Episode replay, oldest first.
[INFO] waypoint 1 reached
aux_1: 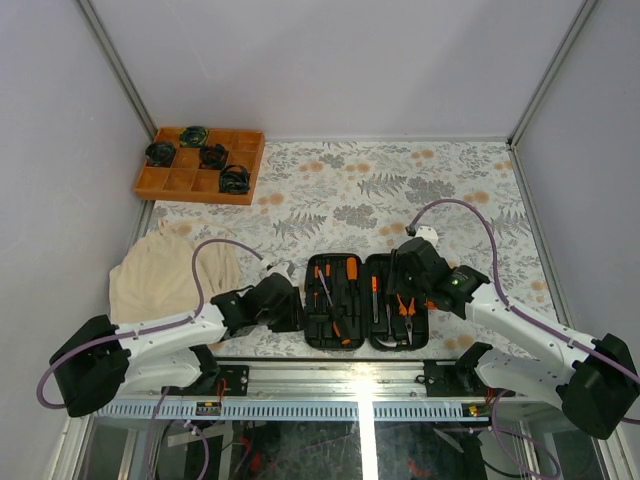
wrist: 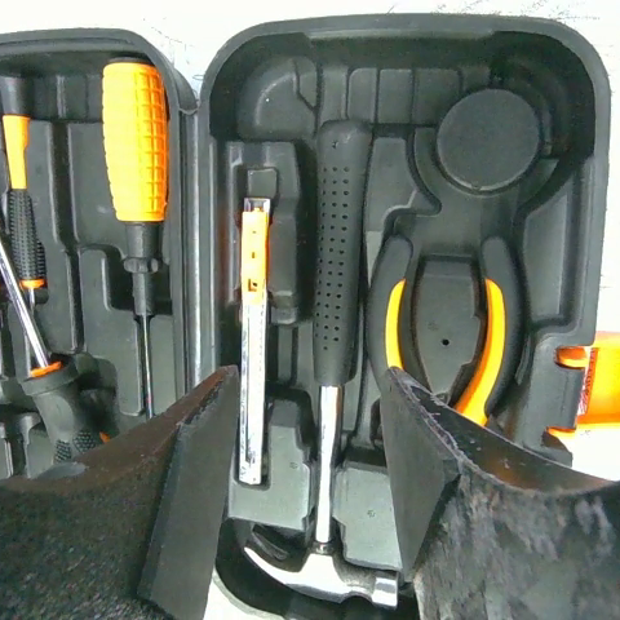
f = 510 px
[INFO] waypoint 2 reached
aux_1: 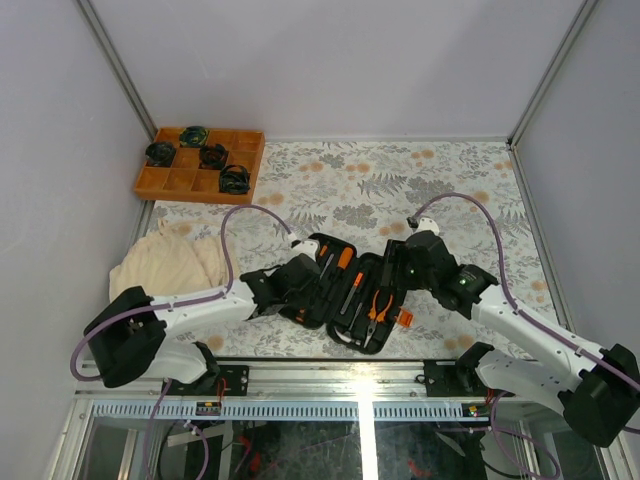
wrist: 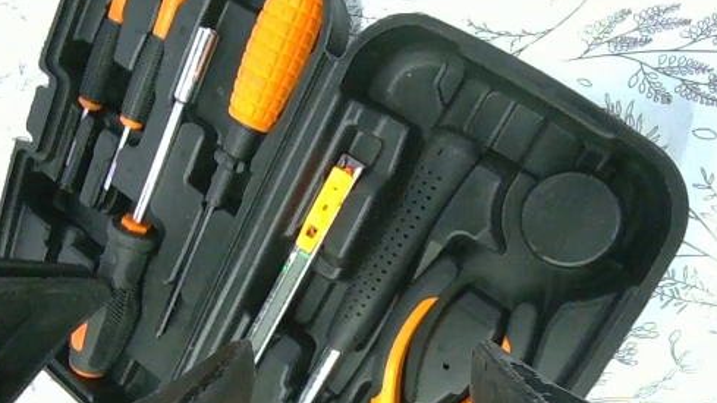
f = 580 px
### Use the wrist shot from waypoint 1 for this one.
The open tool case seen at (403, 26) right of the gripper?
yes

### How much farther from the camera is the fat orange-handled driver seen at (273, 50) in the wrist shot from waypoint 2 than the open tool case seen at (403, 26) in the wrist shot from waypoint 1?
6.8 cm

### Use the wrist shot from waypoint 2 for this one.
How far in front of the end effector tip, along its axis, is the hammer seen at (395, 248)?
7.9 cm

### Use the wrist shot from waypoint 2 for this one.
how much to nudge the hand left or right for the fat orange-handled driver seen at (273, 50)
left by 3.6 cm

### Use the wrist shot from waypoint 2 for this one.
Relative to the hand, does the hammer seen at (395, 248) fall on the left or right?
right

